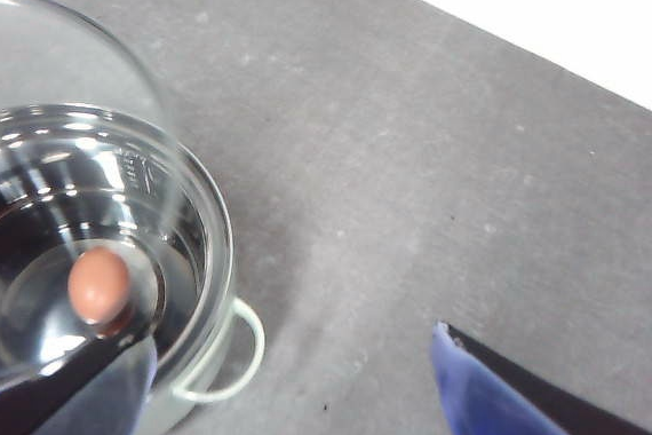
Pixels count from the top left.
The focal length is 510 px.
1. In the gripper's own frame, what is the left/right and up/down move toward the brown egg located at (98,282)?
Shift 141 millimetres left and 95 millimetres down.
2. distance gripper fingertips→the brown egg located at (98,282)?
Estimated at 278 millimetres.
